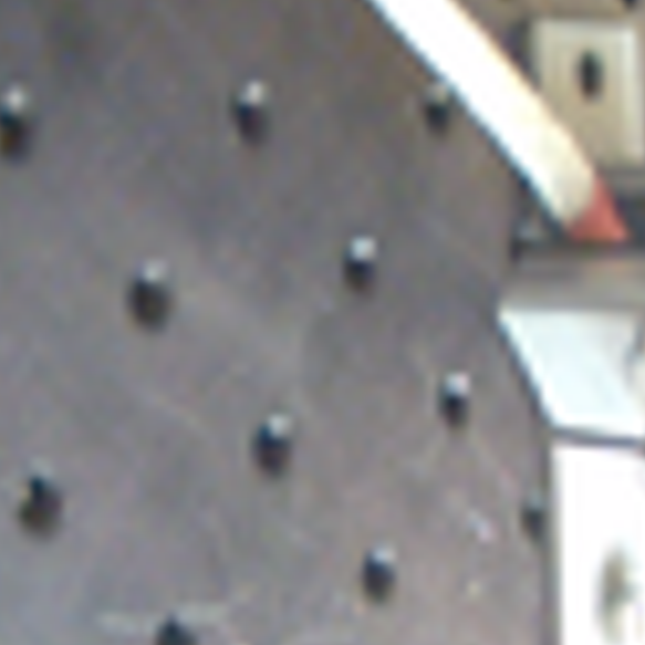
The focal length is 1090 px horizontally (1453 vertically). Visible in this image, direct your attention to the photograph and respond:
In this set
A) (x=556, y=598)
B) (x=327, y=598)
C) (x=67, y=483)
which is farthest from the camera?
(x=556, y=598)

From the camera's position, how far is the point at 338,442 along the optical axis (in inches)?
6.19

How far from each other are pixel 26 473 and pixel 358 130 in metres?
0.062

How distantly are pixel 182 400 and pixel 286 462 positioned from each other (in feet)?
0.059

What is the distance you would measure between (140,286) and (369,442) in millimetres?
39

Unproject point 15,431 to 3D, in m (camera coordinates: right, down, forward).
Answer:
(-0.037, 0.010, 0.129)

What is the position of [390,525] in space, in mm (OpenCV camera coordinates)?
(10, 23, 163)

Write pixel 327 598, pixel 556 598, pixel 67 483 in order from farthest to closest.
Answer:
pixel 556 598 → pixel 327 598 → pixel 67 483

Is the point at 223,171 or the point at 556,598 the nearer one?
the point at 223,171

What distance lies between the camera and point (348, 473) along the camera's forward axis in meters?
0.158

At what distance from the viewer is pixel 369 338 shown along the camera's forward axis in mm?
160

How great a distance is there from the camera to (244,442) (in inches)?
5.82

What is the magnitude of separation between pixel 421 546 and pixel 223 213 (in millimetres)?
51

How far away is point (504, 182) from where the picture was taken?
0.177m

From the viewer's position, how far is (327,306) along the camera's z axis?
0.156 meters

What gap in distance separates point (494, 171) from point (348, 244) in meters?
0.031

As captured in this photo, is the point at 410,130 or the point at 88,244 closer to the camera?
the point at 88,244

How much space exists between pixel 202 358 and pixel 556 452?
0.069 metres

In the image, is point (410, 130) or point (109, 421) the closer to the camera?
point (109, 421)

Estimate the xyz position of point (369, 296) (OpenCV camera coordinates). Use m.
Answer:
(0.007, -0.003, 0.161)

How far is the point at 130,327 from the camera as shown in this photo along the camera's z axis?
0.138 m

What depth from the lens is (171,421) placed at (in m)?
0.141

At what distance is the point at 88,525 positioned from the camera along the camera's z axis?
0.134 meters
